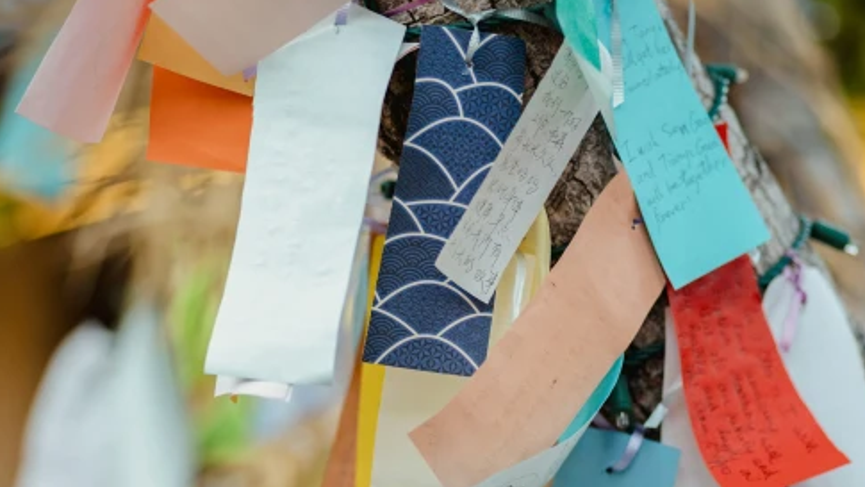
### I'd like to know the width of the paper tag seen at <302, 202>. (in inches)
1.7 inches, roughly.

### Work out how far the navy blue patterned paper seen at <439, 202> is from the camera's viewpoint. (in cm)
Maybe 61.3 centimeters.

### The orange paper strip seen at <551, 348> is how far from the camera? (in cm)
Estimated at 62.1 centimeters.

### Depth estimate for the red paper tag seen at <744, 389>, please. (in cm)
It's roughly 65.0 centimeters from the lens.

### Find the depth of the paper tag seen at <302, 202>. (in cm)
59.9 centimeters, roughly.

